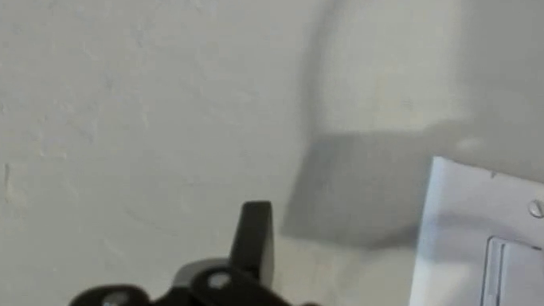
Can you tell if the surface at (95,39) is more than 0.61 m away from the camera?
No
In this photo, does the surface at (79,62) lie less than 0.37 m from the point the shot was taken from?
Yes
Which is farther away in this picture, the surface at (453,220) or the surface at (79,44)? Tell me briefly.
The surface at (79,44) is the more distant one.
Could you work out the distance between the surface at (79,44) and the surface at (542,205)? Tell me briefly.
~0.19 m
